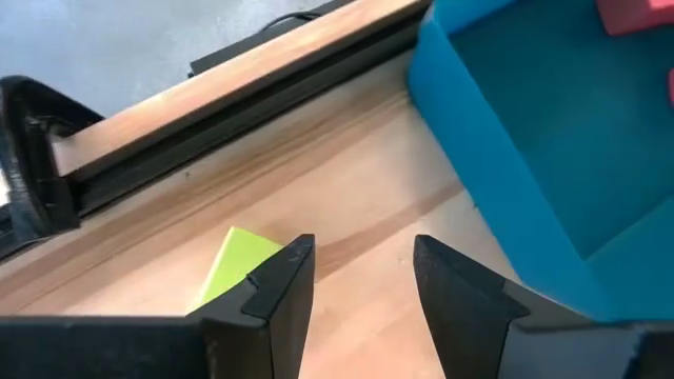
Give me the direct distance from the yellow-green block near 234,265 to pixel 202,128. A rough figure will do. 75mm.
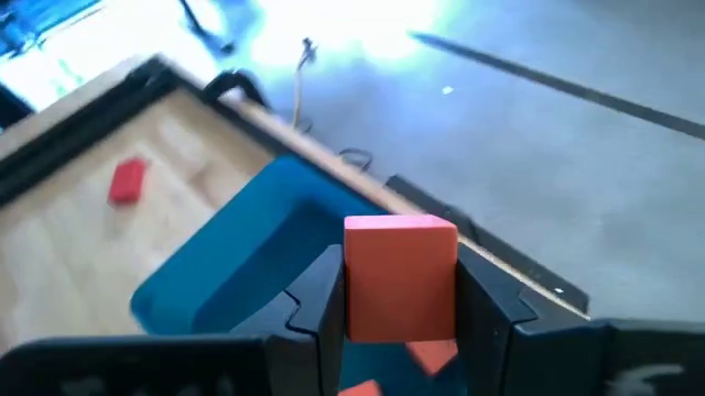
Give me the direct distance from the orange block near 401,276 to pixel 35,250. A rough figure will do. 515mm.
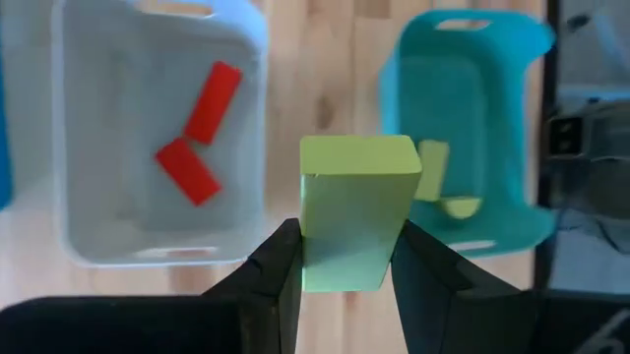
Give me the direct distance from pixel 439,28 to the yellow-green block near 355,212. A rough figure will do. 264mm.
